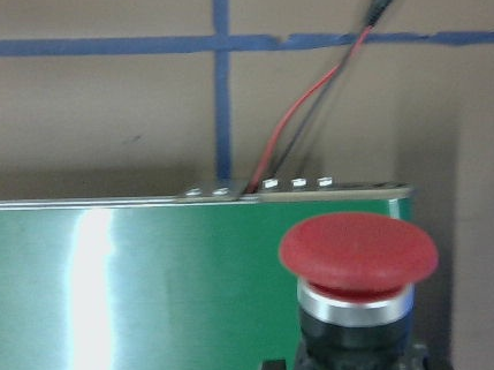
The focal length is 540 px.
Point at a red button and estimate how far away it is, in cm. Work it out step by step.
Location: (361, 256)
Edges: (280, 256), (437, 256)
Size in the image = 437 - 280 = 157 px
True size ≈ 4.2 cm
Distance = focal length · true size / size in the image = 540 · 4.2 / 157 = 14.4 cm
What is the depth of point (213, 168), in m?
0.348
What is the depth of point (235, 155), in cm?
34.6
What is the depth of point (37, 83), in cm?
34.2
